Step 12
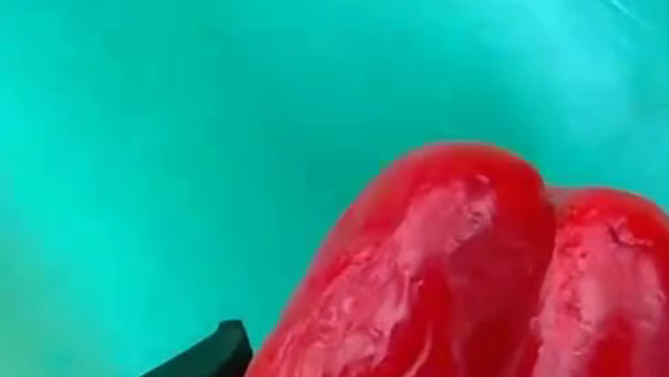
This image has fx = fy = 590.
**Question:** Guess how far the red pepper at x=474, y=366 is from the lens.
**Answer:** about 6.7 cm

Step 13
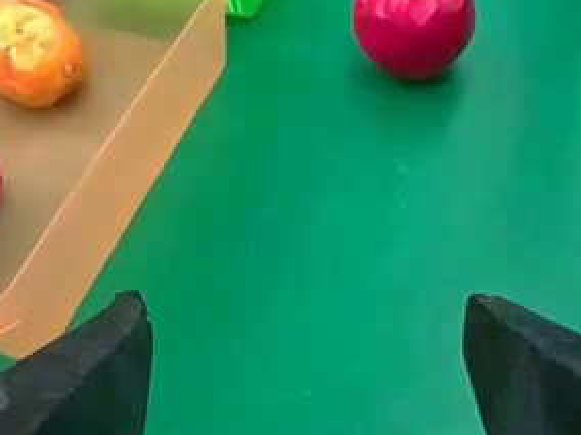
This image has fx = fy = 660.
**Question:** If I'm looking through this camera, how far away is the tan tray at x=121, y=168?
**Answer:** about 33.5 cm

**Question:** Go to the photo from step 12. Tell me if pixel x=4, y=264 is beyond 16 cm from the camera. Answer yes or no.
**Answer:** yes

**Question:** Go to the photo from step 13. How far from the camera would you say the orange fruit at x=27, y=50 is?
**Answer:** about 38.5 cm

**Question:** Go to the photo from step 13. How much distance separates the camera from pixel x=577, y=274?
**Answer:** about 33.0 cm

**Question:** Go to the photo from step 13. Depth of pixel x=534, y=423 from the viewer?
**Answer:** about 8.7 cm

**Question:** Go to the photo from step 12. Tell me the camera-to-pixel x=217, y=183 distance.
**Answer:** about 19.2 cm

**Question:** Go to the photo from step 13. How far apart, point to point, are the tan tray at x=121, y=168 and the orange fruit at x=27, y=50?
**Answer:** about 11.4 cm

